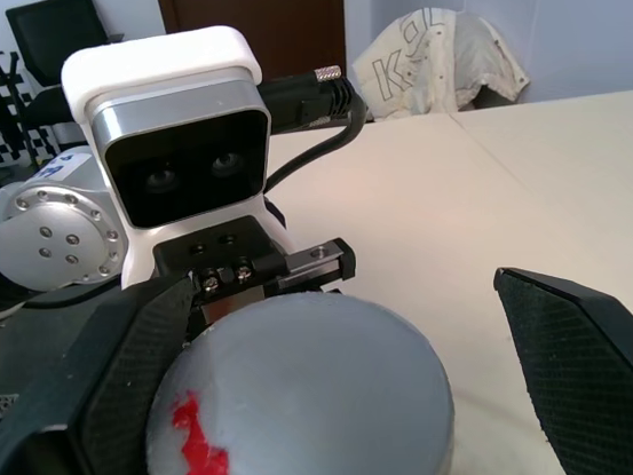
- nearest pick (the point at column 159, row 327, the point at column 179, row 116): The point at column 159, row 327.
- nearest pick (the point at column 309, row 404, the point at column 472, row 63): The point at column 309, row 404.
- nearest pick (the point at column 528, row 179, the point at column 513, row 299): The point at column 513, row 299.
- the point at column 524, row 202 z distance from camera: 19.3 inches.
